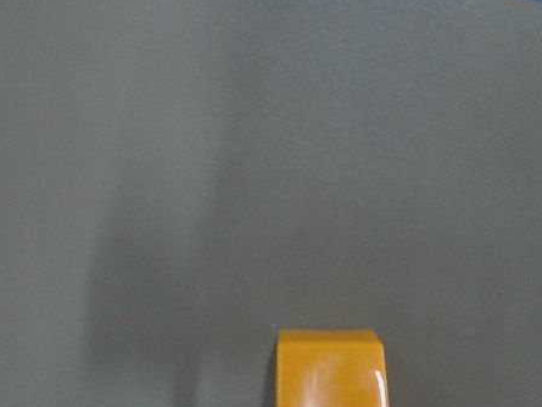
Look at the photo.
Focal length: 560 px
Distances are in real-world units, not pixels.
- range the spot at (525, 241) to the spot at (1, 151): 17.4 cm
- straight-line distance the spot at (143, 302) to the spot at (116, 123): 5.9 cm
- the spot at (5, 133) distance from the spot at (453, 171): 14.8 cm
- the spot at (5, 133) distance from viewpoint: 18.8 cm
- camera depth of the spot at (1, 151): 18.8 cm
